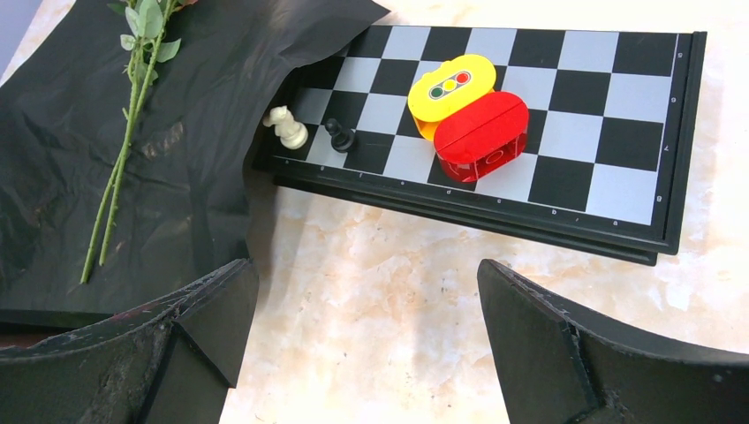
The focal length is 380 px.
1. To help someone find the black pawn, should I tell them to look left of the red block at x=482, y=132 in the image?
Yes.
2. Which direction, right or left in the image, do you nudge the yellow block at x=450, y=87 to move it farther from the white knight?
Right.
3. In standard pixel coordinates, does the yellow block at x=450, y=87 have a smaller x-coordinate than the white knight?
No.
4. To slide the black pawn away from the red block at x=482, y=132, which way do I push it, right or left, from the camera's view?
Left.
